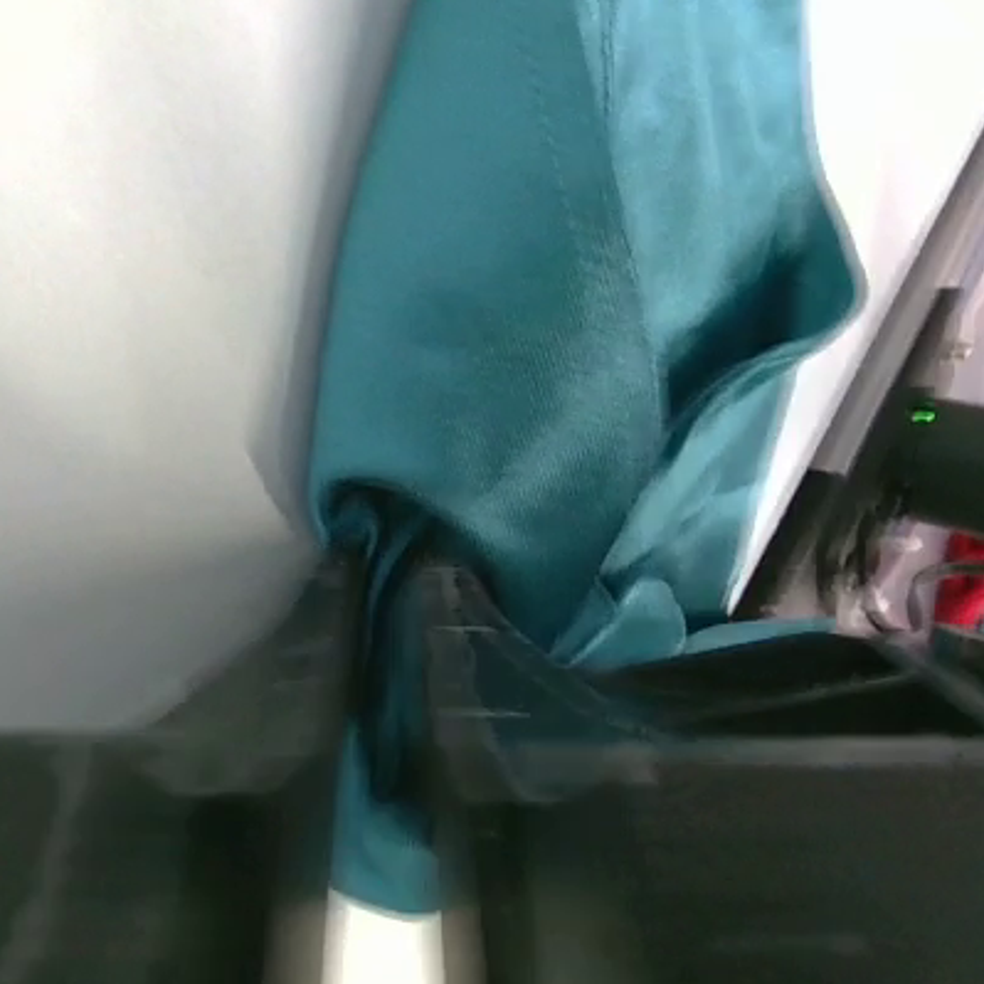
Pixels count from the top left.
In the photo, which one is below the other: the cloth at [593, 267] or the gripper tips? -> the gripper tips
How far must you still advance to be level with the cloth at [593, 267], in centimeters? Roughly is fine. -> roughly 4 cm
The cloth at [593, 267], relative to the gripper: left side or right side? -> right
